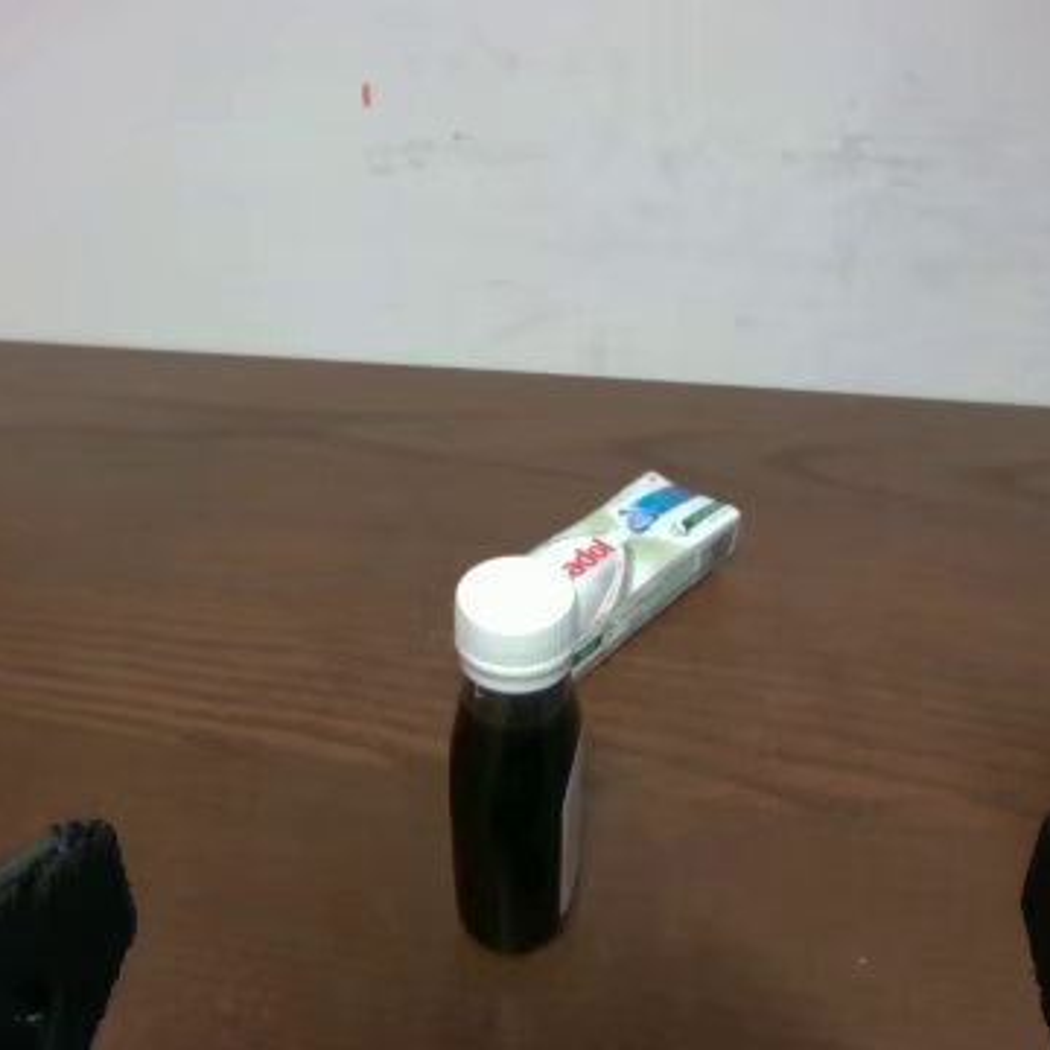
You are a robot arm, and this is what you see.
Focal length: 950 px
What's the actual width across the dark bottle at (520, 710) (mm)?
34
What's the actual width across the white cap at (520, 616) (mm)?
29
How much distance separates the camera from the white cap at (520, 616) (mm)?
227
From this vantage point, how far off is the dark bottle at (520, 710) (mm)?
234
